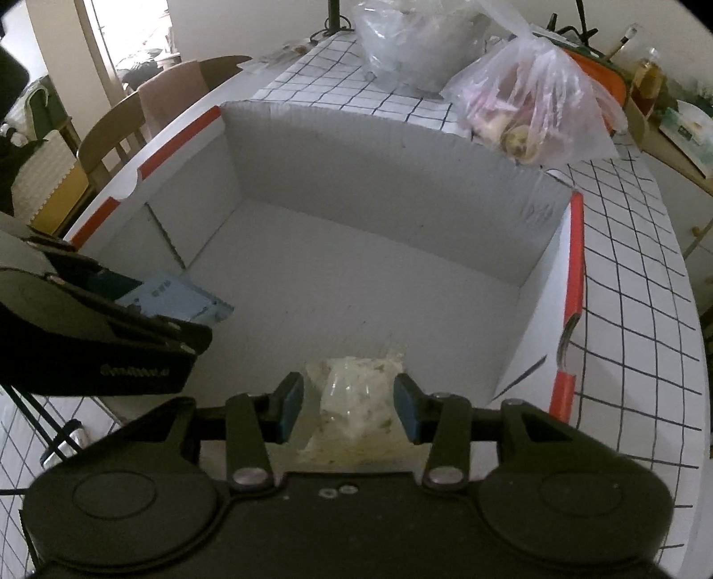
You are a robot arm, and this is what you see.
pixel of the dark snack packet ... not in frame
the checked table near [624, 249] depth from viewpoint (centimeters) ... 26.8
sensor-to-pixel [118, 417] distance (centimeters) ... 20.0
